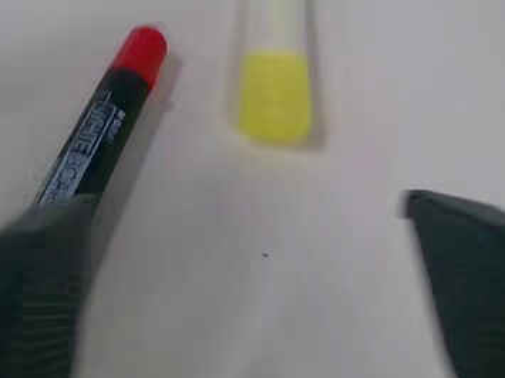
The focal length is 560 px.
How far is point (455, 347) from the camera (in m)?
0.083
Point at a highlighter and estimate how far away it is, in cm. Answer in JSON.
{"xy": [276, 98], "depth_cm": 20.9}
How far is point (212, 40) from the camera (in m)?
0.242
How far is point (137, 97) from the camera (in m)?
0.198
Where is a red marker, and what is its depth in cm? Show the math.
Position in the image: (86, 162)
Opposite edges: (84, 110), (128, 133)
Size in the image = √((128 - 84)² + (133 - 110)²) = 50 px
Real size ≈ 1.7 cm
Distance = focal length × real size / size in the image = 560 × 1.7 / 50 = 19.0 cm
